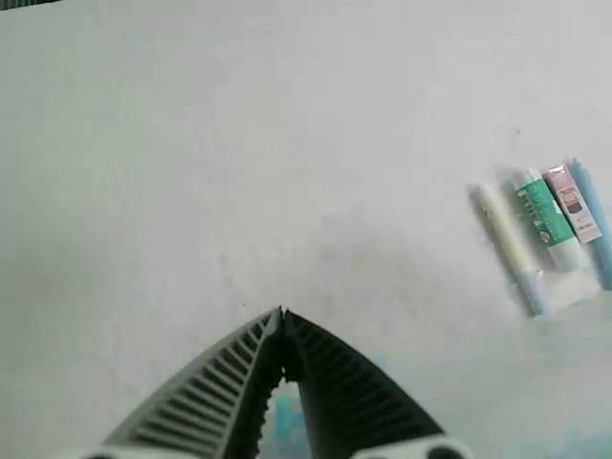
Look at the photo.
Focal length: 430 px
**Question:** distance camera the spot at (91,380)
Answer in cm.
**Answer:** 30.6 cm

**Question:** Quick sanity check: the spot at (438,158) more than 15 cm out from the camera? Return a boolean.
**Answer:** true

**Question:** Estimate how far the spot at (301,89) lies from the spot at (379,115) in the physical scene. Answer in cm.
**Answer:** 6.6 cm

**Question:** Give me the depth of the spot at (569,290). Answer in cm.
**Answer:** 31.6 cm

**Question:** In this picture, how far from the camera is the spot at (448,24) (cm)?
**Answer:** 36.0 cm

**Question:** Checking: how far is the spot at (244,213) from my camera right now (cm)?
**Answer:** 33.0 cm

